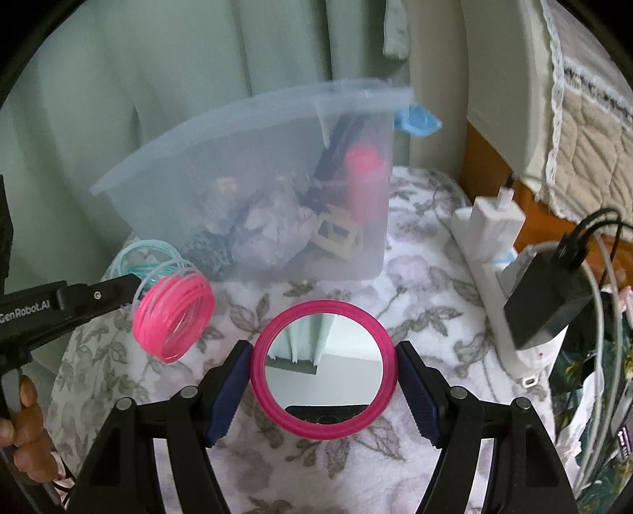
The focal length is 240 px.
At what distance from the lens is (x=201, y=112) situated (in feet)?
0.957

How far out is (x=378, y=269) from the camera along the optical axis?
0.703ft

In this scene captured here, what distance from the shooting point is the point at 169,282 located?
0.121 meters

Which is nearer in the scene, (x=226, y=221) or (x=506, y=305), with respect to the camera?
(x=506, y=305)

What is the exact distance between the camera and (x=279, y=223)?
0.584ft

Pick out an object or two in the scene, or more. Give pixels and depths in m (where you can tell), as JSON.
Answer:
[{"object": "container", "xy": [256, 178], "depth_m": 0.144}, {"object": "black adapter", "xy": [550, 293]}, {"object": "white power strip", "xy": [496, 295], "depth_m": 0.161}, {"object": "floral cloth", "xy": [356, 466], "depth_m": 0.122}, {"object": "teal coil", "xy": [148, 257]}, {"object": "pink coil", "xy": [171, 316], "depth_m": 0.121}]

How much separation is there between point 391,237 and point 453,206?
11.5cm

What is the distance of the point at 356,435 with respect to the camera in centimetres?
13.7

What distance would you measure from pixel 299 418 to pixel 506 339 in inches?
6.22

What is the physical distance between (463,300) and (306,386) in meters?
0.160

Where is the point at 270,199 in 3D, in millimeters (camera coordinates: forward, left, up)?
(159, 34, 54)

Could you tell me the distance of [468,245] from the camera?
0.192m

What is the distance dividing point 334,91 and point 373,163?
7.27 inches

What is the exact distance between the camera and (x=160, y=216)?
182mm

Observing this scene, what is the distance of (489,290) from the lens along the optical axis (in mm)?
171

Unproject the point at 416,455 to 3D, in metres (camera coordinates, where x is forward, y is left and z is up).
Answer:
(0.118, -0.063, -0.116)

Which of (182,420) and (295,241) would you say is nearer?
(182,420)
